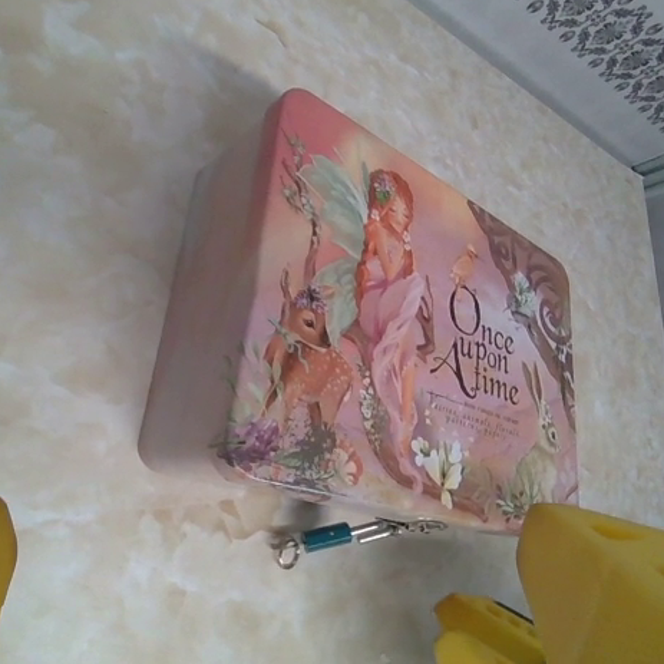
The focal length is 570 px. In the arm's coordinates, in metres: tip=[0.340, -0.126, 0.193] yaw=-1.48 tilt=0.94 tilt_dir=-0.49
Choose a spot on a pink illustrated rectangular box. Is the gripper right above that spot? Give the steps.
Pink illustrated rectangular box: pixel (364, 347)
Going straight down, the gripper lands at: (2, 502)
Error right in the picture ≈ 0.124 m
Error up in the picture ≈ 0.068 m
Picture right, in the arm's axes = (cos(yaw), sin(yaw)) = (cos(-1.48), sin(-1.48)) = (0.091, -0.996)
Picture up, in the arm's axes = (-sin(yaw), cos(yaw)) = (0.996, 0.091)
Move = error right × picture right + error up × picture up = 0.124 × (0.091, -0.996) + 0.068 × (0.996, 0.091) = (0.079, -0.117) m
New position = tip + move = (0.340, -0.126) + (0.079, -0.117) = (0.419, -0.243) m
Length of the move = √(0.079² + (-0.117)²) = 0.141 m
Lined up (within 0.02 m)? 0.141 ≥ 0.02, so no
